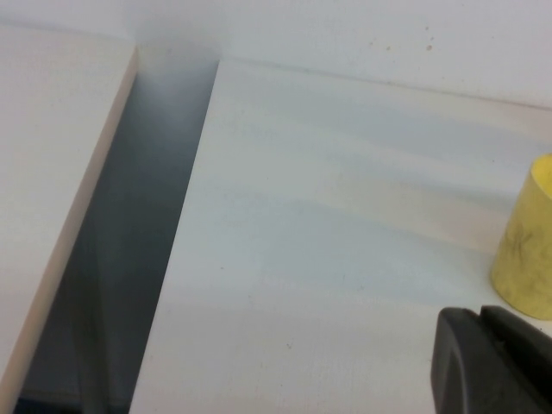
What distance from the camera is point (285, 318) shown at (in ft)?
1.006

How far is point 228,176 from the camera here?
0.403 metres

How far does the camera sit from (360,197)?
1.331ft

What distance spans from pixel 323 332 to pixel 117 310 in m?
0.593

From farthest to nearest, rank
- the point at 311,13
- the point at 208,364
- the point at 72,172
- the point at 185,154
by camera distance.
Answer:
the point at 185,154, the point at 311,13, the point at 72,172, the point at 208,364

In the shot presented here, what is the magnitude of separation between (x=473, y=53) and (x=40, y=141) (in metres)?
0.419

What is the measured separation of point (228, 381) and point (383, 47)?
392 mm

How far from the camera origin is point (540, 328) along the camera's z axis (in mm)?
326

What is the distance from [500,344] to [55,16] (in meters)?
0.563

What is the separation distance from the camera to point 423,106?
21.01 inches

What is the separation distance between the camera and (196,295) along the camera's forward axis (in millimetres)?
311

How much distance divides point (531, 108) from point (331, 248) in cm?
34.3

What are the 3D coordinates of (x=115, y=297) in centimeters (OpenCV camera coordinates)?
(-24.3, 13.0, 80.6)

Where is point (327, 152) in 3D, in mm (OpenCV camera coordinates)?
(47, -53, 446)

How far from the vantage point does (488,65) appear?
1.777 feet

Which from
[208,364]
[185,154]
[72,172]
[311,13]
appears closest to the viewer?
[208,364]

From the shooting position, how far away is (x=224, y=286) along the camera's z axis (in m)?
0.319

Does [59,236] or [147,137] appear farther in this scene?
[147,137]

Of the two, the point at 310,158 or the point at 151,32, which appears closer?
the point at 310,158

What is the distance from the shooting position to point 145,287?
787 mm

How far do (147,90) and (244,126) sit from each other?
6.91 inches

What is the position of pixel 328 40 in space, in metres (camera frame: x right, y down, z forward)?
(0.057, -0.177, 0.534)

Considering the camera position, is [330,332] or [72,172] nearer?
[330,332]
